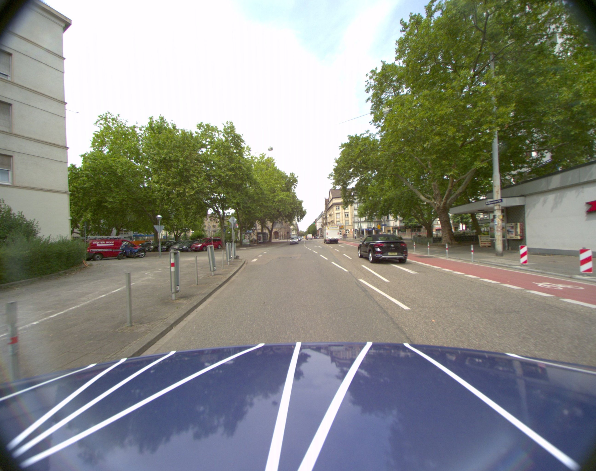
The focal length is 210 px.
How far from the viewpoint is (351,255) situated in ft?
46.7

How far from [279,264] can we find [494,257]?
466 inches

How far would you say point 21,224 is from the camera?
29.8 ft

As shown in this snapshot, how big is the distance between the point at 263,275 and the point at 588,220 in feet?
50.1

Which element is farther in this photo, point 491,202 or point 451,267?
point 491,202

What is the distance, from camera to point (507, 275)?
7.47 metres

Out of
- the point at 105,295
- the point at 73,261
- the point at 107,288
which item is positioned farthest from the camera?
the point at 73,261

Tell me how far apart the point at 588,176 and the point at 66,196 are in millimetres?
29087

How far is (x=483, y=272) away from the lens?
8006 millimetres

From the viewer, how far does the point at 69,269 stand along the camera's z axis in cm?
955

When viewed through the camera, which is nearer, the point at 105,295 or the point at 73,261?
the point at 105,295

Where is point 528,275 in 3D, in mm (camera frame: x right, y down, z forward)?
(7999, 1308, 7310)

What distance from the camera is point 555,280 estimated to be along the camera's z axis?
22.3 ft

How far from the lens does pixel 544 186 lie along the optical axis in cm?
1166

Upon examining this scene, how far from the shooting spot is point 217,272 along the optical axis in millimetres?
9668

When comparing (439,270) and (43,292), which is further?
(439,270)

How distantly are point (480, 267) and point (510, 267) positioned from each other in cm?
121

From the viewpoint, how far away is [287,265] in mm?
11660

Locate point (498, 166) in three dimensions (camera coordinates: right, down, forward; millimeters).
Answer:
(11159, -3992, 11721)

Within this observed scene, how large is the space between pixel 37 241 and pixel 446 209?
26.3 meters

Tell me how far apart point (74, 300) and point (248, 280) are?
4869 mm

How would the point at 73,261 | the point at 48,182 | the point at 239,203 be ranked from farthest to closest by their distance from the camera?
the point at 239,203 > the point at 48,182 > the point at 73,261

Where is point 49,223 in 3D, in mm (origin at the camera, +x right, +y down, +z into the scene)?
(-15782, -920, 13250)
